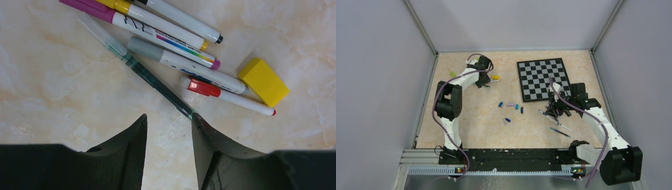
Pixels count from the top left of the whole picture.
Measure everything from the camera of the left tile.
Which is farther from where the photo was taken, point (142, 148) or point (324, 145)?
point (324, 145)

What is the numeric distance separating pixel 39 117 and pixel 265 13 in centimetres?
23.7

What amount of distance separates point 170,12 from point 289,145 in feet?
0.69

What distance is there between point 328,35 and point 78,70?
9.56 inches

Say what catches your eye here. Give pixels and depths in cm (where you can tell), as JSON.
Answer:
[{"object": "red-capped pen", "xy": [225, 95], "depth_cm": 16.9}, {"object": "grey-capped pen", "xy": [186, 65], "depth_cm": 15.3}, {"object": "yellow block", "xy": [264, 82], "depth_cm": 16.4}, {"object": "magenta-capped pen", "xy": [158, 36], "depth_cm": 14.3}, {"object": "clear cap", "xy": [104, 35]}]

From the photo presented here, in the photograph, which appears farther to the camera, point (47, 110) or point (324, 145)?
point (324, 145)

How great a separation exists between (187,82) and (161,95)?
0.03 meters

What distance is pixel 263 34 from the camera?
16.1 centimetres

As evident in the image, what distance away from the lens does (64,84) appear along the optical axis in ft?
0.52

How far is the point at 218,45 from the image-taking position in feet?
0.53

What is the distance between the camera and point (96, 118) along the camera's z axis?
174 millimetres

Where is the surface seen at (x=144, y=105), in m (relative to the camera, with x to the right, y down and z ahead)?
(-0.027, 0.011, 0.174)

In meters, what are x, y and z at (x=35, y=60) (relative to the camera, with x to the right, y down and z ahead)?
(-0.118, -0.031, 0.149)

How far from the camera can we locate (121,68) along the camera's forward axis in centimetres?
15.9

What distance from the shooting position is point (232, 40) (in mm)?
160

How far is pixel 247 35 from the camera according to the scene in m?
0.16

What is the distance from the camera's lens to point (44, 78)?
15.5 centimetres

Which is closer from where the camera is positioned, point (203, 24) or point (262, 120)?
point (203, 24)
